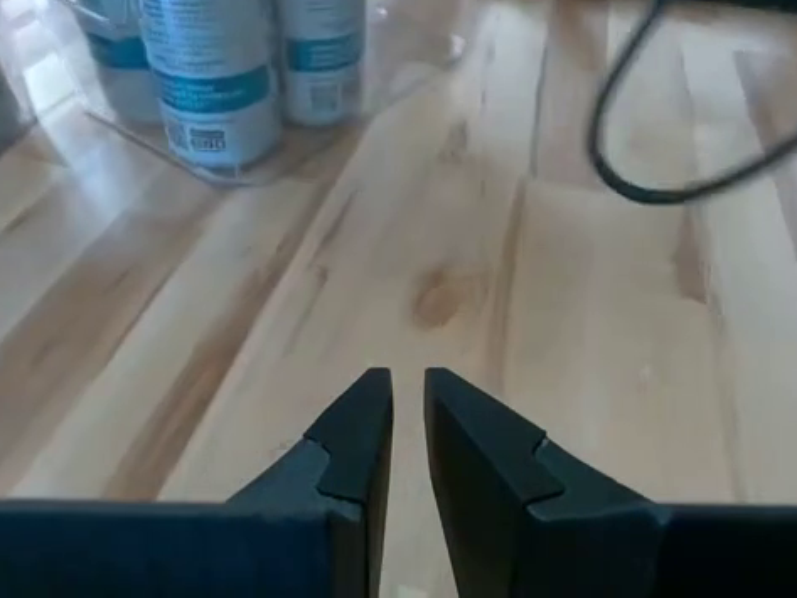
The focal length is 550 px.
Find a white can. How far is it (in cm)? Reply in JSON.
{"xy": [204, 26], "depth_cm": 22.0}
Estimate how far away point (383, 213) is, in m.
0.260
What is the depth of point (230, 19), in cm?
22.3
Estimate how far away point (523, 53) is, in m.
0.377
